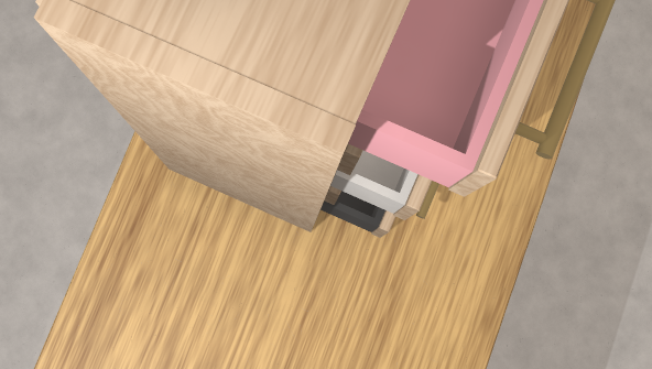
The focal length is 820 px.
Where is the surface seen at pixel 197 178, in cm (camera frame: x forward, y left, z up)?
(98.2, 15.4, 0.7)

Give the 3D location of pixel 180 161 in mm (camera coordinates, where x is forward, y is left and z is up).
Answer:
(874, 157, 25)

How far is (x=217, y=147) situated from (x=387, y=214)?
317 mm

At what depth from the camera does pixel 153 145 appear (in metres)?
0.840

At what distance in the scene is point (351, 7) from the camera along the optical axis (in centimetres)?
47.3

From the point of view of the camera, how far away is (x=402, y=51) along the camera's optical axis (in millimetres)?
582

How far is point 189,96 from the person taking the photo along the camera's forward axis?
492 millimetres

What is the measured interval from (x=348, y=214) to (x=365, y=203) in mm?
78

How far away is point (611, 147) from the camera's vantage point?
6.189 ft

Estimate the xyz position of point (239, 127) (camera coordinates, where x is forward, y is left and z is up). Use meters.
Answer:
(0.521, 0.055, 0.037)

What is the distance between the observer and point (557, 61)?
1066 millimetres

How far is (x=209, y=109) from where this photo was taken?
50.6 cm

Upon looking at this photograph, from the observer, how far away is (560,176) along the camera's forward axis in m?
1.871

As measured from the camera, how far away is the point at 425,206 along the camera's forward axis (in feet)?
3.155
